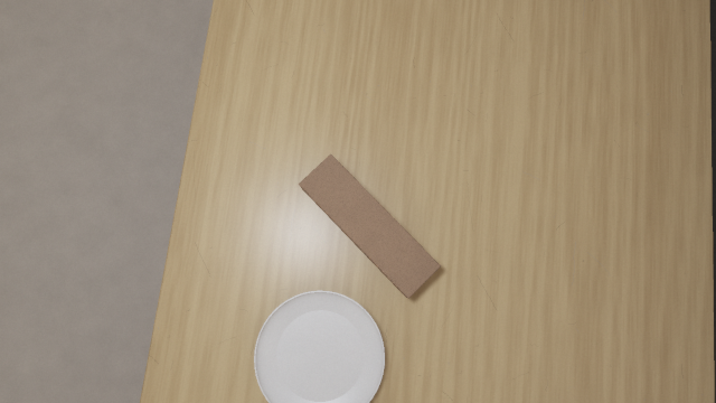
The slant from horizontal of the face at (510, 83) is 0°.
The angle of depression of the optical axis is 81°.
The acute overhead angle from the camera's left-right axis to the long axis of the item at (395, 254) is 46°.
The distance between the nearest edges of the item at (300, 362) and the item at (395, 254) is 0.041m.
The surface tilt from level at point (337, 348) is 0°.
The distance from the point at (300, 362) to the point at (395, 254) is 0.156m.
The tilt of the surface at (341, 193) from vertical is 90°.
